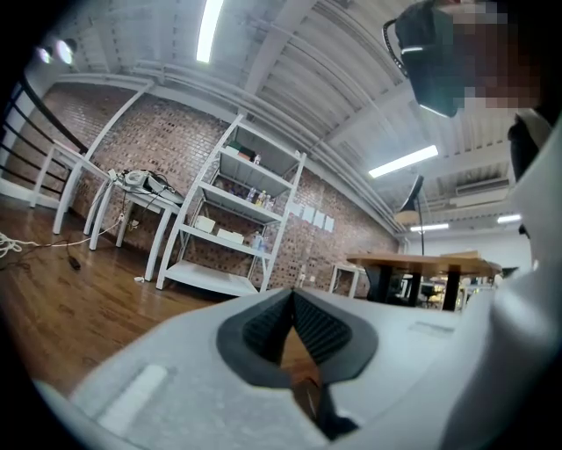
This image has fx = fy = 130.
Q: For my depth test, please say which of point 212,118 and point 183,243 is the farther object.
A: Of point 212,118 and point 183,243, the one with the larger depth is point 212,118.
Q: Report the depth value at point 404,206.
A: Point 404,206 sits 0.59 metres from the camera.
Q: distance camera point 345,203
A: The camera is separated from point 345,203 by 2.75 metres.
Q: Could you estimate how far point 186,256 is from the camera?
A: Point 186,256 lies at roughly 1.37 metres from the camera.
Q: Does the camera see point 359,282 at a greater distance than point 207,151? Return a boolean.
A: True
Q: Estimate the real-world distance between point 207,151 and point 345,203.
A: Point 207,151 and point 345,203 sit about 2.75 metres from each other.
Q: Please estimate how far point 212,118 lies from point 359,282.
A: The vector from point 212,118 to point 359,282 has a length of 4.24 metres.
Q: Can you measure point 186,256 to point 183,243?
A: Point 183,243 lies at a distance from point 186,256 of about 0.20 metres.
